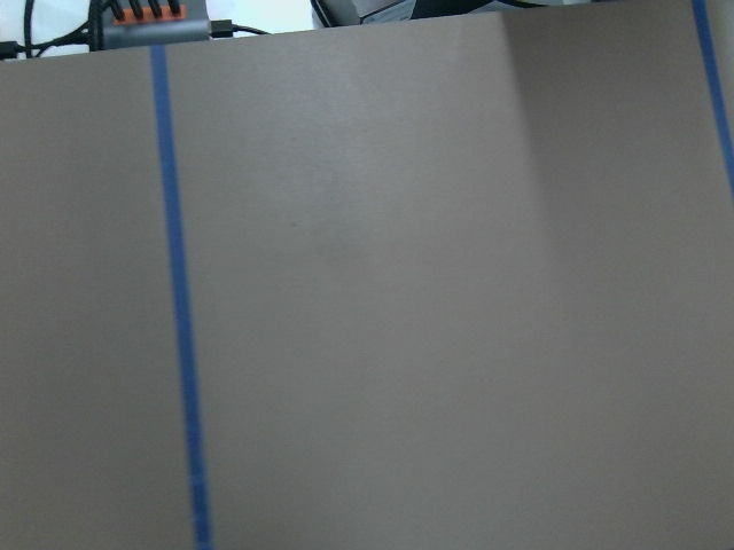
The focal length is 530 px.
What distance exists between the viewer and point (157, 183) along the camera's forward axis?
0.342 metres

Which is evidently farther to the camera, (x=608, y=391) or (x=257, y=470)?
(x=608, y=391)

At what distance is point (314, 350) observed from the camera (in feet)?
1.110

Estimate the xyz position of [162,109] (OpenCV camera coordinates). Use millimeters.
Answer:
(-136, -108, 350)

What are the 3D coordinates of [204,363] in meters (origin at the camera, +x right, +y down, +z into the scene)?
(-0.102, 0.056, 0.329)

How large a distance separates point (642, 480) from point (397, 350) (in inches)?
7.31

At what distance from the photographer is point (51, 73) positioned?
1.133ft

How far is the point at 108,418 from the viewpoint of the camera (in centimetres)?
31.8

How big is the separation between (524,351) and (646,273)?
0.351 feet

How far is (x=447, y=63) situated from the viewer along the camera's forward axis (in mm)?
380

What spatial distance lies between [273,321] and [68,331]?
0.123m

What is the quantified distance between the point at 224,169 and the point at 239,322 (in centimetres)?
10.2

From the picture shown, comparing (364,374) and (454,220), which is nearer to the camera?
(364,374)

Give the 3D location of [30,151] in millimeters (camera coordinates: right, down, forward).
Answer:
(-215, -77, 336)

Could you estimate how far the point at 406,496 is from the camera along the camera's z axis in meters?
0.331

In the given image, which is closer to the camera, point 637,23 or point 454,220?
point 454,220

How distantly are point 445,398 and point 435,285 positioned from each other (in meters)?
0.074

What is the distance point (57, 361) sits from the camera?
0.319 meters

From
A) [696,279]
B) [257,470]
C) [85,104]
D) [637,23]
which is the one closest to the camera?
[257,470]

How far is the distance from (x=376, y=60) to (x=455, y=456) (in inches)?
10.81

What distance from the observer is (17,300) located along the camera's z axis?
12.67 inches

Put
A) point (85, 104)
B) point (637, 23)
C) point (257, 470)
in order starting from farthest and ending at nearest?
1. point (637, 23)
2. point (85, 104)
3. point (257, 470)

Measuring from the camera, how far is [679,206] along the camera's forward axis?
0.384 m
